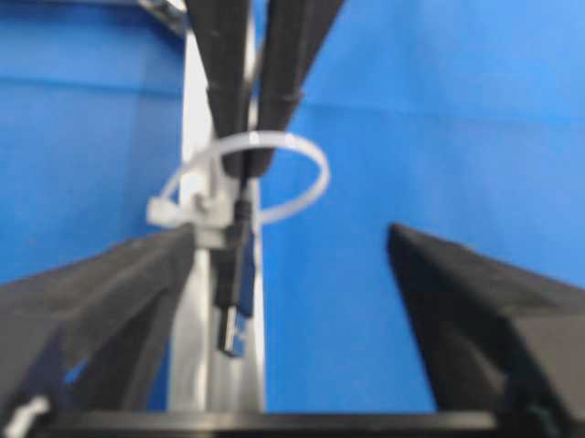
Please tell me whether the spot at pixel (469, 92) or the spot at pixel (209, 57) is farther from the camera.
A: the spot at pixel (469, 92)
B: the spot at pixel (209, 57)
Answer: A
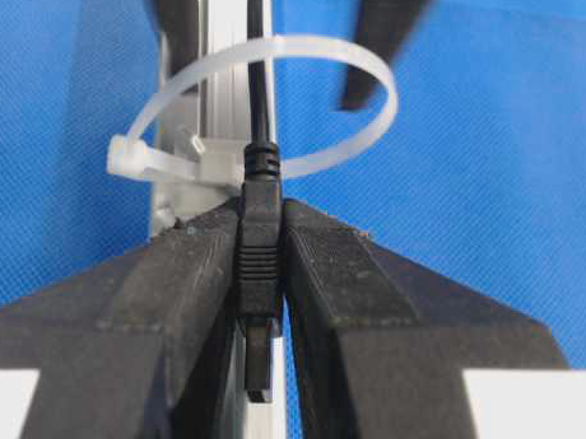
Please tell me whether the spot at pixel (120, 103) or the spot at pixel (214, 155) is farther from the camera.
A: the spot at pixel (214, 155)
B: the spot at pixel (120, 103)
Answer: B
